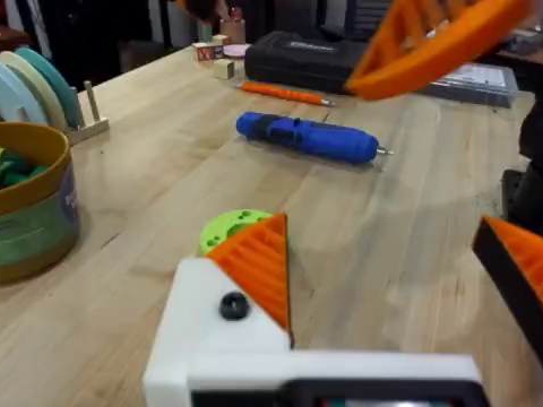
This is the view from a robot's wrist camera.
[INFO] the blue screwdriver measured width: 2 inches.
[INFO] the blue screwdriver actual length: 9 inches.
[INFO] the bucket @ x=2, y=204 distance from the blue screwdriver @ x=308, y=135: 14 inches.
[INFO] camera-to-blue screwdriver distance: 22 inches.
